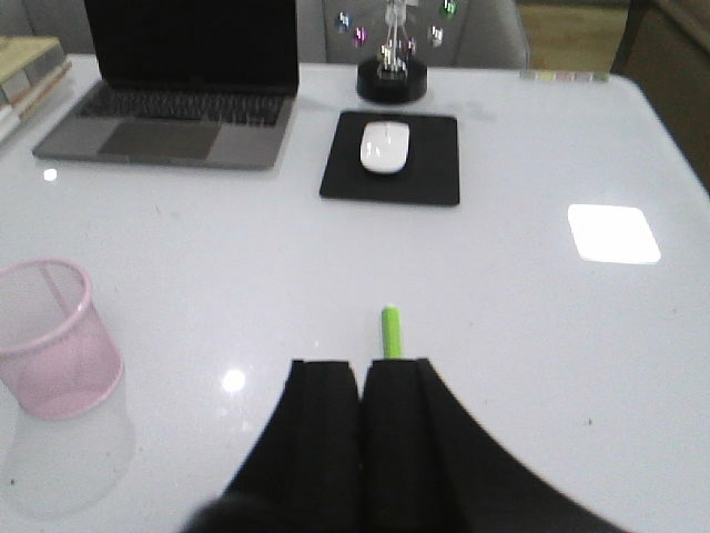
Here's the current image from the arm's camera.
Of pixel <233, 470> and pixel <270, 352>, nearest the camera position is pixel <233, 470>.
The vector from pixel <75, 199> to pixel <334, 456> has a length of 63.0 cm.
Between pixel <662, 47> and pixel <159, 167>, the one closer to the camera is pixel <159, 167>.
The estimated depth of pixel <334, 456> from the camera is 8.5 cm.
